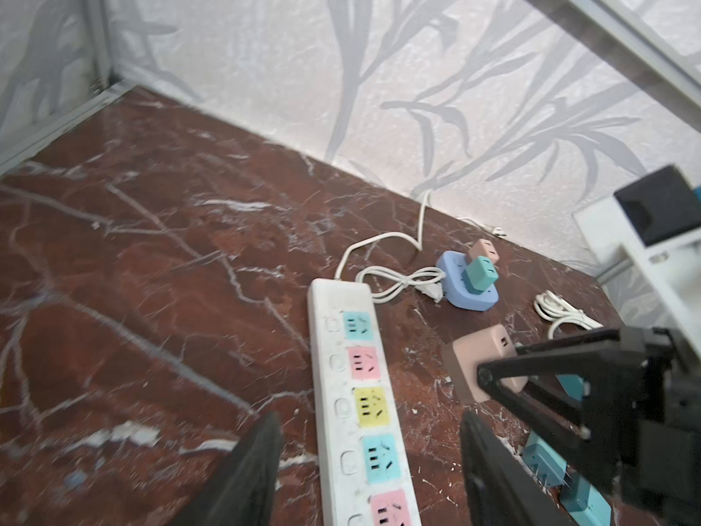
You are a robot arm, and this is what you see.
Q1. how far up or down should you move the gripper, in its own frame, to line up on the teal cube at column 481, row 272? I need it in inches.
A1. 5.2 inches down

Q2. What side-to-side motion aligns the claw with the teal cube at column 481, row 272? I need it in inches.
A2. 7.0 inches to the right

